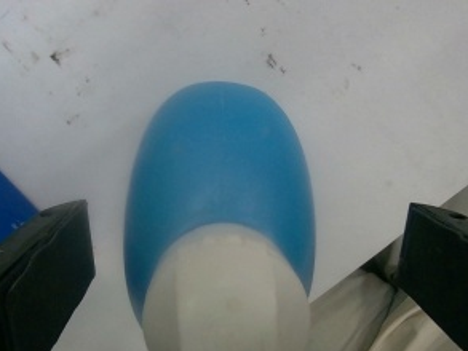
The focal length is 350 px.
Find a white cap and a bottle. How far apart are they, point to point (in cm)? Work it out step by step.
White cap: at (227, 308), depth ≈ 5.9 cm
Bottle: at (229, 174), depth ≈ 8.0 cm
Offset across the image ≈ 2.4 cm
Depth offset = 8.0 − 5.9 = 2.1 cm
Straight-line distance = √(offset across the image² + depth offset²) = √(2.4² + 2.1²) = 3.2 cm
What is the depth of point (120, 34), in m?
0.230
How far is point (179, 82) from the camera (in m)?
0.237
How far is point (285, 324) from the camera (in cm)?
6.2
